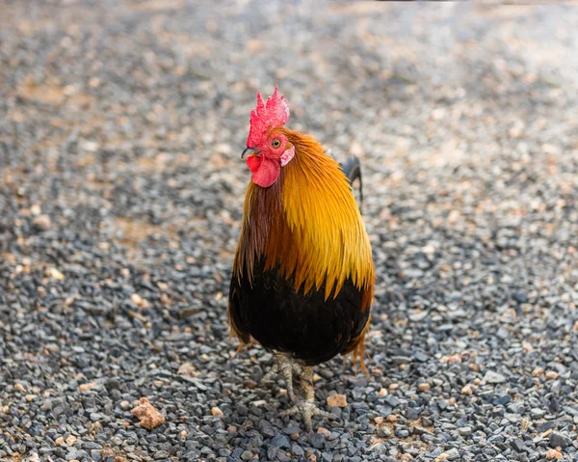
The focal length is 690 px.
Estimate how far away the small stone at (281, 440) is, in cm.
373.4
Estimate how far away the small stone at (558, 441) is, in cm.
363.1
